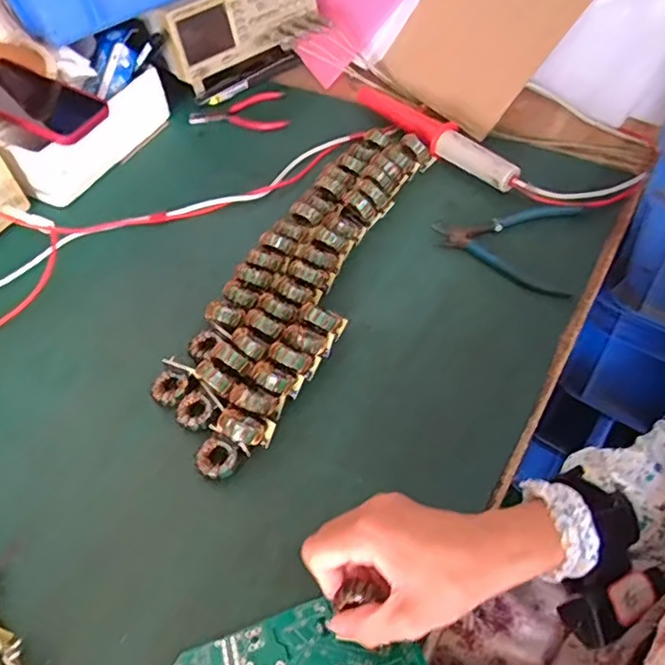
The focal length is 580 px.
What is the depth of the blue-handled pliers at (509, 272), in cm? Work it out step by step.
Edge pixels: (433, 226), (570, 297)
Actual size parallel to the image plane ≈ 15.9 cm
Size in the image = √((570 − 433)² + (297 − 226)²) = 154 px
Depth = focal length × actual size / size in the image = 580 × 15.9 / 154 = 59.9 cm
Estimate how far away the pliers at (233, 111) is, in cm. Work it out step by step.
Edge pixels: (190, 114), (283, 97)
Actual size parallel to the image plane ≈ 12.3 cm
Size in the image = √((283 − 190)² + (114 − 97)²) = 95 px
Depth = focal length × actual size / size in the image = 580 × 12.3 / 95 = 75.1 cm
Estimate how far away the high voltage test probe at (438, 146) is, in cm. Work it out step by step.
Edge pixels: (357, 94), (516, 180)
Actual size parallel to the image plane ≈ 21.4 cm
Size in the image = √((516 − 357)² + (180 − 94)²) = 181 px
Depth = focal length × actual size / size in the image = 580 × 21.4 / 181 = 68.6 cm
